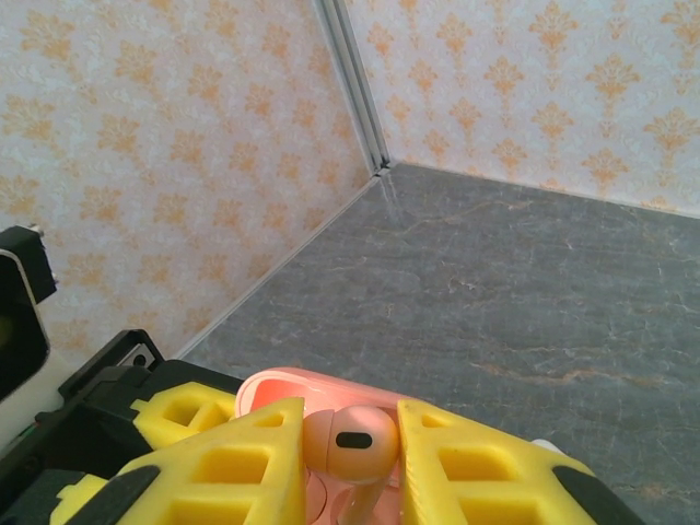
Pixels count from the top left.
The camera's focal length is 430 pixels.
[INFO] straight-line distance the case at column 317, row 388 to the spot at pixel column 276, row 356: 48.0 centimetres
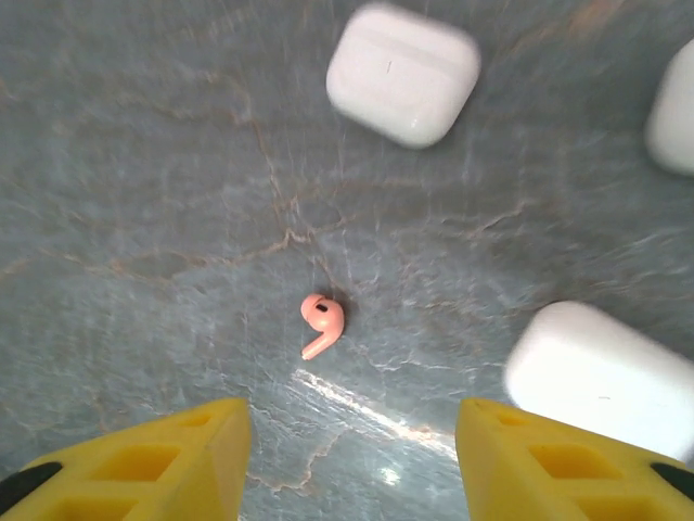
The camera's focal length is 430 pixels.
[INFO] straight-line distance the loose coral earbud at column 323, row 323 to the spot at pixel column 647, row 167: 13.8 centimetres
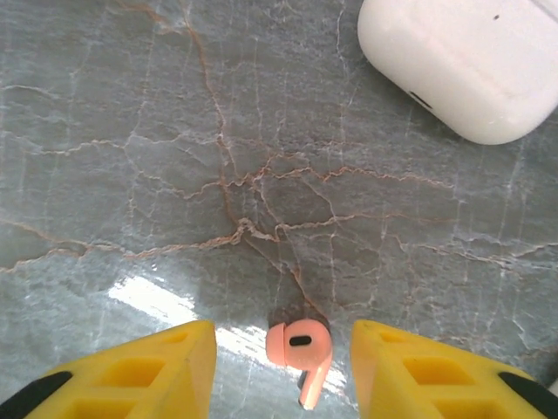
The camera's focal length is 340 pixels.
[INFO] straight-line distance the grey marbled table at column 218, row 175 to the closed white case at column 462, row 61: 7.5 centimetres
